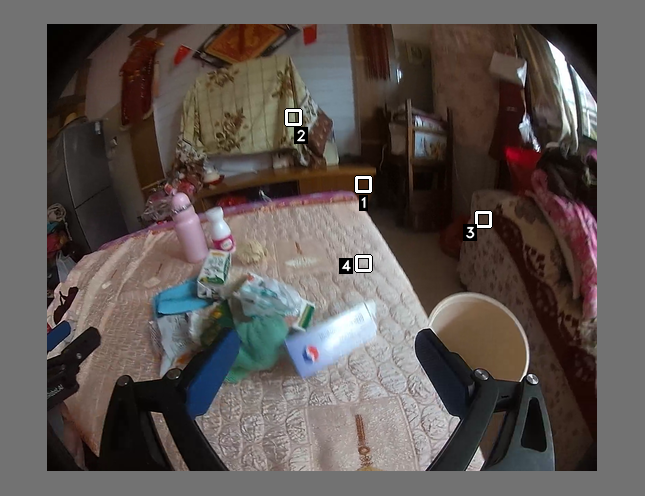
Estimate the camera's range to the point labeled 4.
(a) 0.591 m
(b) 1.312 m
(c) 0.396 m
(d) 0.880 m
c
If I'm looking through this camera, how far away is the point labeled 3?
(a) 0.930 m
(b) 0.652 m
b
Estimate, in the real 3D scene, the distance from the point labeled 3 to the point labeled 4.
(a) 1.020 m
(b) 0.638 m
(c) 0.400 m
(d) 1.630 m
b
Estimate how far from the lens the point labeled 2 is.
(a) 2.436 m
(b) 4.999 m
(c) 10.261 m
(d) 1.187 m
d
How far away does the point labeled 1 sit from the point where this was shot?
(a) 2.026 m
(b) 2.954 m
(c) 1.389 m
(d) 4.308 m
c
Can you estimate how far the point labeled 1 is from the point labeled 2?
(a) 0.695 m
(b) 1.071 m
a
